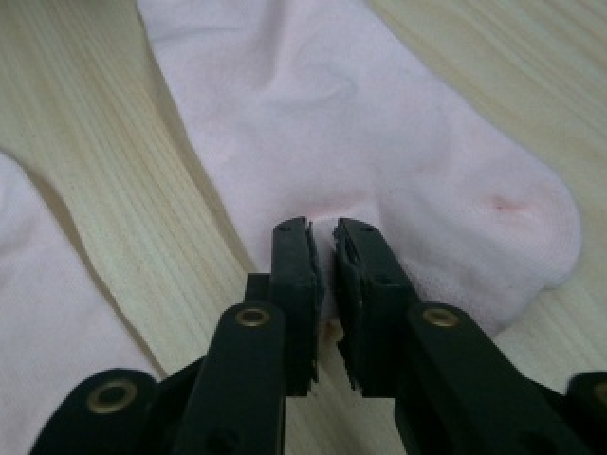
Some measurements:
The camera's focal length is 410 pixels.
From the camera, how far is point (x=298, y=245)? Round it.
Somewhere near 3 inches.

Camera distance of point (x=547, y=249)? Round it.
Approximately 4 inches.

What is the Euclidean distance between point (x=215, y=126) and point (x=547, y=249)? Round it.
Approximately 3 inches.

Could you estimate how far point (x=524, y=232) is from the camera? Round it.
Around 4 inches.

